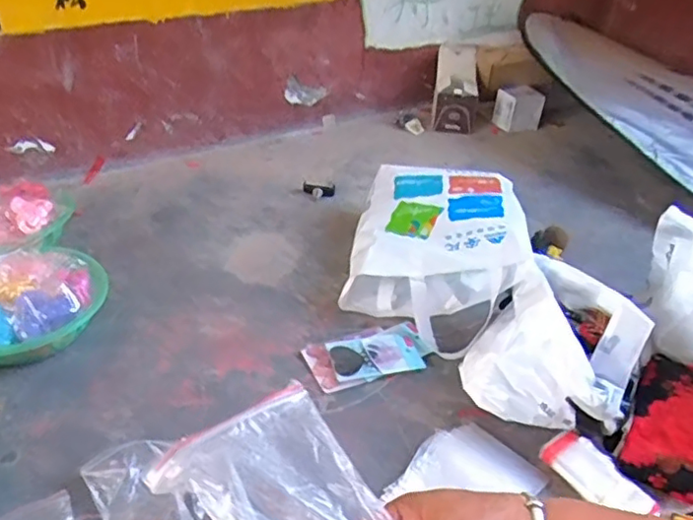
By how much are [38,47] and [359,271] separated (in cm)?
77.4

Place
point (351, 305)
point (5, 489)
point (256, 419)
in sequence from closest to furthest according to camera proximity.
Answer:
point (256, 419) < point (5, 489) < point (351, 305)

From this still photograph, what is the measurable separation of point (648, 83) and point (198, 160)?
114.4cm

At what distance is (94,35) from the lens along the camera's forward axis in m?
1.218

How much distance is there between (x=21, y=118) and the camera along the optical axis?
1.218m

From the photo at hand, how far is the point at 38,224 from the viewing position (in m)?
0.993

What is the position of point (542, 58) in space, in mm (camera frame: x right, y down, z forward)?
(511, -525, 1578)

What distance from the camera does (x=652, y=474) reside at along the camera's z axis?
0.744 meters

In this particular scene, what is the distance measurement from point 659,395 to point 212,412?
0.597m

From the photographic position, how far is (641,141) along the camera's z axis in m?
1.370

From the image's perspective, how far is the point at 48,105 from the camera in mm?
1241

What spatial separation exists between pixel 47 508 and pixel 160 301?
14.55 inches

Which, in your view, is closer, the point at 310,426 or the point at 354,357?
the point at 310,426

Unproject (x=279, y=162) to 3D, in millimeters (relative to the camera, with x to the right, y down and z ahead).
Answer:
(-164, -237, 1484)

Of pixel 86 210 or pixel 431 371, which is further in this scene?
pixel 86 210

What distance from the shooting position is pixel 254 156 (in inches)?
58.12

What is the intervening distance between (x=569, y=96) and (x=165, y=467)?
152.3 centimetres

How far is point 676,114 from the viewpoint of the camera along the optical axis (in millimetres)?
1482

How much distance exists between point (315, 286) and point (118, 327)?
0.327 m

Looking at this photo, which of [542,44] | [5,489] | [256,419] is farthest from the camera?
[542,44]

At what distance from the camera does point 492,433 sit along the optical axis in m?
0.829

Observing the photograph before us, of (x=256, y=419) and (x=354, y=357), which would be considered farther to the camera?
(x=354, y=357)

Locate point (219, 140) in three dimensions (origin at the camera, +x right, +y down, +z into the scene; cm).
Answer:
(-30.8, -29.0, 147.2)
